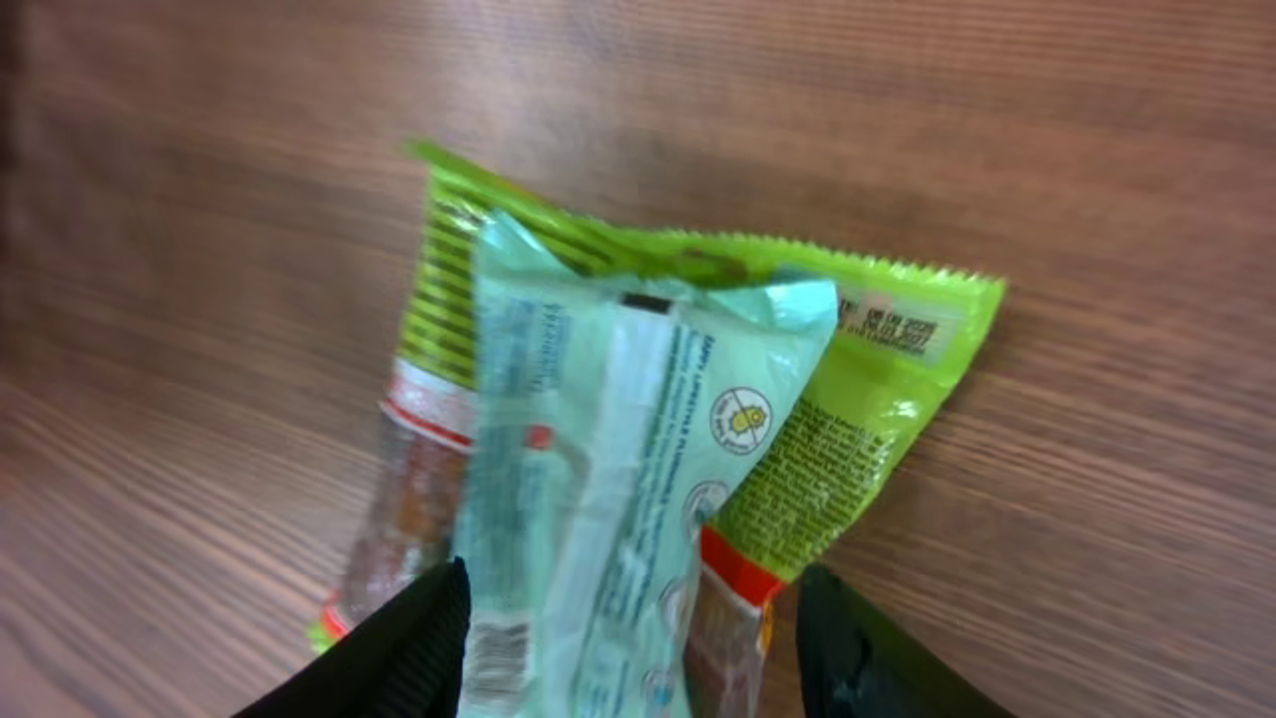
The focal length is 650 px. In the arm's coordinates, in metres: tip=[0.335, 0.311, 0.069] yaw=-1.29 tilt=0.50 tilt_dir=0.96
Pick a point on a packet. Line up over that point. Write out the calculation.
Packet: at (644, 371)
Going straight down, the gripper lands at: (690, 525)
Gap right in the image ≈ -0.010 m
Gap up in the image ≈ 0.031 m
Image right, in the arm's axes = (cos(yaw), sin(yaw)) = (cos(-1.29), sin(-1.29)) = (0.277, -0.961)
Image up, in the arm's axes = (-sin(yaw), cos(yaw)) = (0.961, 0.277)
Move = gap right × image right + gap up × image up = -0.010 × (0.277, -0.961) + 0.031 × (0.961, 0.277) = (0.027, 0.018) m
New position = tip + move = (0.335, 0.311) + (0.027, 0.018) = (0.362, 0.329) m
Length of the move = √(0.027² + 0.018²) = 0.032 m
Already lined up (within 0.02 m)? 0.032 ≥ 0.02, so no
